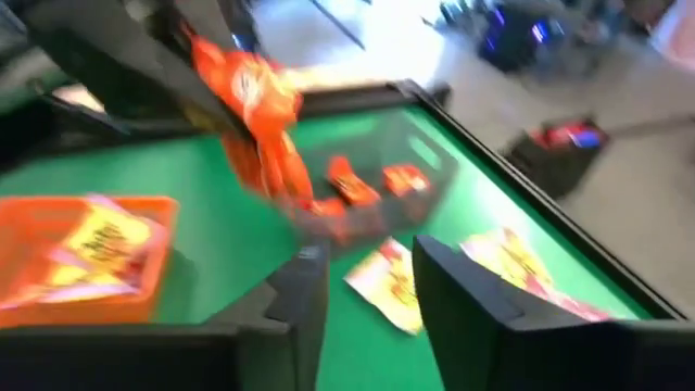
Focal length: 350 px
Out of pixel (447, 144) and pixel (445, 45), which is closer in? Pixel (447, 144).
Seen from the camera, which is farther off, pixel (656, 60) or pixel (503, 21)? Pixel (656, 60).
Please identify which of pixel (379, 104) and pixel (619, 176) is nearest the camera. Pixel (379, 104).
